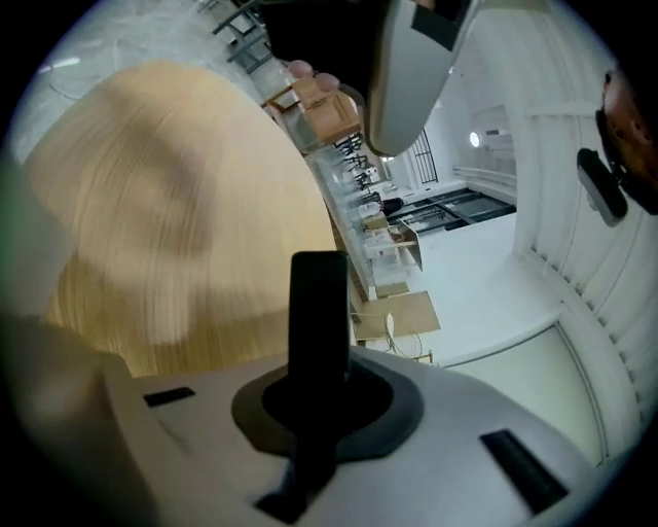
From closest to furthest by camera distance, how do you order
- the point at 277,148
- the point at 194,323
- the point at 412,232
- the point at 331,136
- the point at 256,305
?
the point at 194,323 < the point at 256,305 < the point at 277,148 < the point at 331,136 < the point at 412,232

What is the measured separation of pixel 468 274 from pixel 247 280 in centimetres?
272.4

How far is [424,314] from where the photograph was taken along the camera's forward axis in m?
1.719

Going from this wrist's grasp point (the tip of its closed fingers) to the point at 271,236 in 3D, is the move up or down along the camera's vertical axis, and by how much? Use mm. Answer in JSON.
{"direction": "up", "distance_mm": 96}

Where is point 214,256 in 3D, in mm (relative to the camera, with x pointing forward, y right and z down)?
(129, -113, -9)

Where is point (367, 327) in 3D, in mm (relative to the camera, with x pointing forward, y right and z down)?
(1862, 460, 786)

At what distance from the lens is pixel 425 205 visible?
5.162 meters

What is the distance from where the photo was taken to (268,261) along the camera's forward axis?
19.9 cm

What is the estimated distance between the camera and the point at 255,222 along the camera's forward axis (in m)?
0.191

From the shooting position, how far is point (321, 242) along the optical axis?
0.369 meters

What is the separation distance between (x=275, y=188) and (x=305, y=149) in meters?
1.420

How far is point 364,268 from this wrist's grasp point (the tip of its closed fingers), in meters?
2.184

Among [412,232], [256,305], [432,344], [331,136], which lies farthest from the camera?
[412,232]

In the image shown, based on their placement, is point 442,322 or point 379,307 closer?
point 442,322

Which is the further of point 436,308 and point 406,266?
point 406,266

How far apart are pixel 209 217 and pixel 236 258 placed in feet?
0.171

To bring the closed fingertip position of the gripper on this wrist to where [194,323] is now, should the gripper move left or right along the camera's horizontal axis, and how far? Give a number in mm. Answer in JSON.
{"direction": "left", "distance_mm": 105}

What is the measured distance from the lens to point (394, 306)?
199.4 cm

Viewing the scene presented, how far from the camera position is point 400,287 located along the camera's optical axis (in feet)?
7.354

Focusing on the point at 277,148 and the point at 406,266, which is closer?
the point at 277,148

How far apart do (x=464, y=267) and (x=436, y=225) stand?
2.266 metres

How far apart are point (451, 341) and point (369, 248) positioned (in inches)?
61.93

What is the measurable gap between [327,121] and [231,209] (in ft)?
4.550

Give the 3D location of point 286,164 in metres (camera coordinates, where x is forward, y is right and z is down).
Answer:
(0.304, -0.101, -0.229)

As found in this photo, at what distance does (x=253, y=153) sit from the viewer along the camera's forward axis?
20.9 centimetres

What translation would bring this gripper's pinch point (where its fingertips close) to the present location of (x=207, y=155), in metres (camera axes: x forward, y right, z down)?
(0.024, -0.140, -0.183)

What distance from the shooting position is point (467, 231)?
8.407 feet
